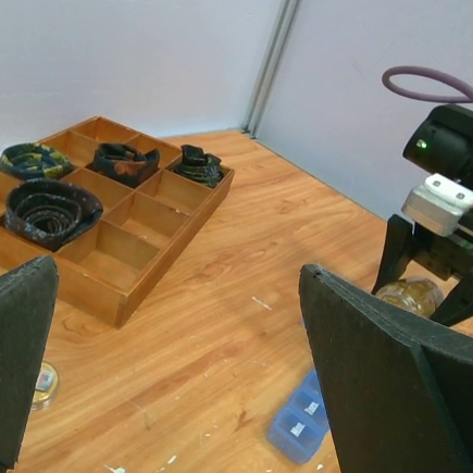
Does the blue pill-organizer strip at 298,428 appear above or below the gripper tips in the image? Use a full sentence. In the image, the blue pill-organizer strip at 298,428 is below the gripper tips.
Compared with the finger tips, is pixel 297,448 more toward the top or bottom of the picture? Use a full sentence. Pixel 297,448 is nearer the bottom of the picture than the finger tips.
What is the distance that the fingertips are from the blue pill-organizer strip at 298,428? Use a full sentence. Right now, the blue pill-organizer strip at 298,428 is 27.4 centimeters from the gripper tips.
